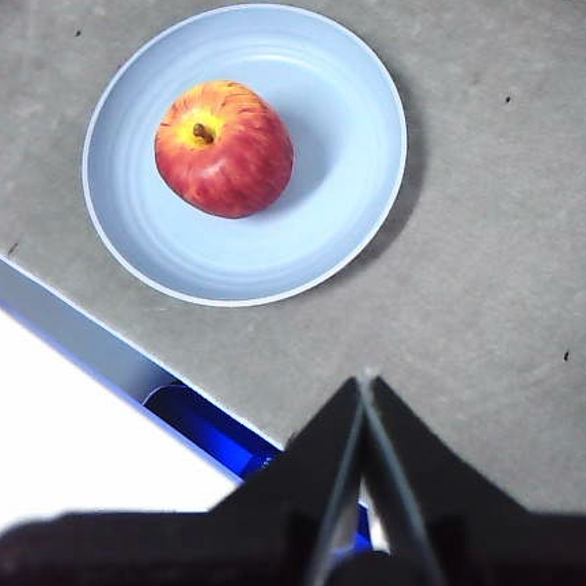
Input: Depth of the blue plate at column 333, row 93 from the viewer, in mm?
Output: approximately 391 mm
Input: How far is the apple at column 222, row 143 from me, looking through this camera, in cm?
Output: approximately 32.3 cm
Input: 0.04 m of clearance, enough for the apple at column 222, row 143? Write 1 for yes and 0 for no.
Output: 0
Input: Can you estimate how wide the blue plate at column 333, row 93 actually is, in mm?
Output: approximately 193 mm
